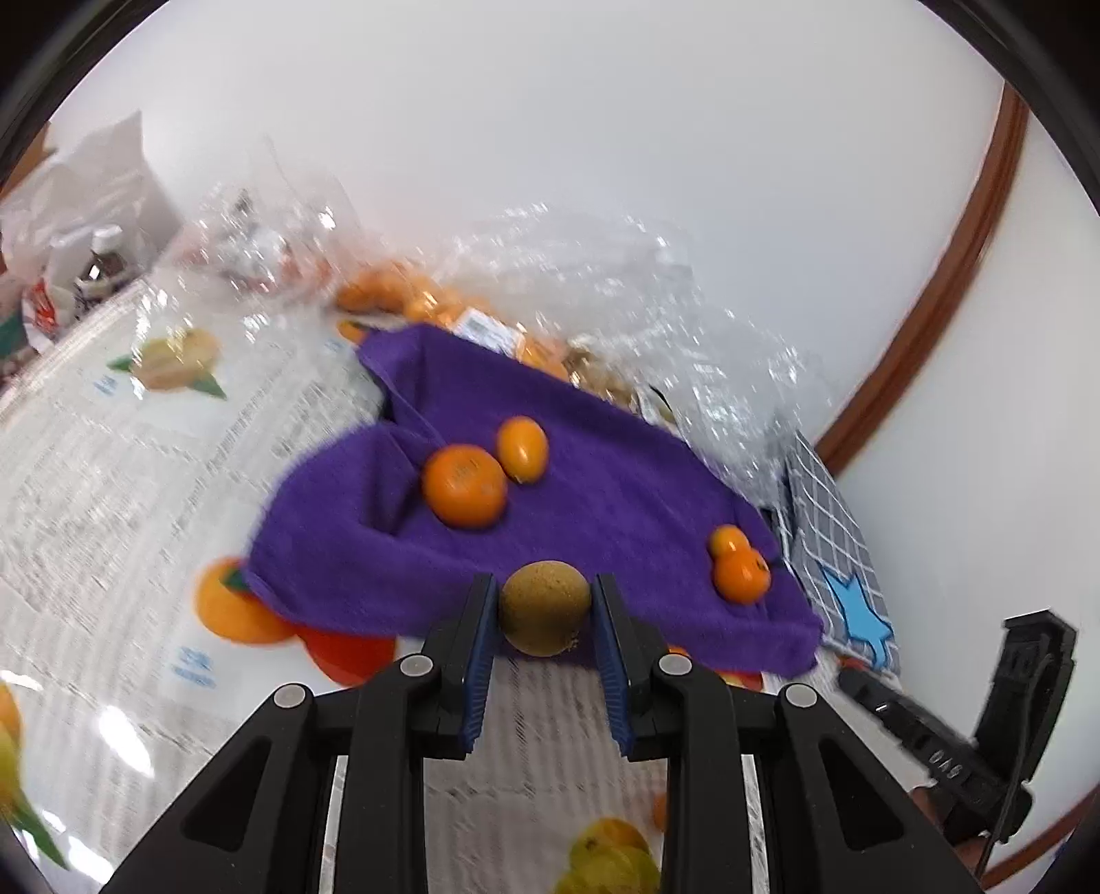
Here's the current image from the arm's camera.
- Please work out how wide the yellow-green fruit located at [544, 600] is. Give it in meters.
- Roughly 0.023 meters.
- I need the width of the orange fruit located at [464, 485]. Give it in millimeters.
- The orange fruit located at [464, 485]: about 41 millimeters.
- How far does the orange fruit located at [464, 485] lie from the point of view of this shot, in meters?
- 0.194 meters.
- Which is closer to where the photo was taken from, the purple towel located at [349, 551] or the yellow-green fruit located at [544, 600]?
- Going with the yellow-green fruit.
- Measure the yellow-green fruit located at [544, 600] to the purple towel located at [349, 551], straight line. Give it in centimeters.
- Straight line: 7.3 centimeters.
